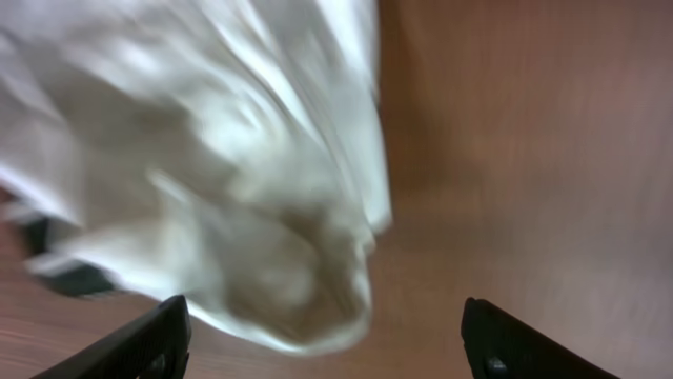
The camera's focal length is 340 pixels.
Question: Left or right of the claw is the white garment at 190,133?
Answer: left

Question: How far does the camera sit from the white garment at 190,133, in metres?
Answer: 0.210

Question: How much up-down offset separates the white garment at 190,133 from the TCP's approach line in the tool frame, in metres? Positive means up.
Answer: 0.015

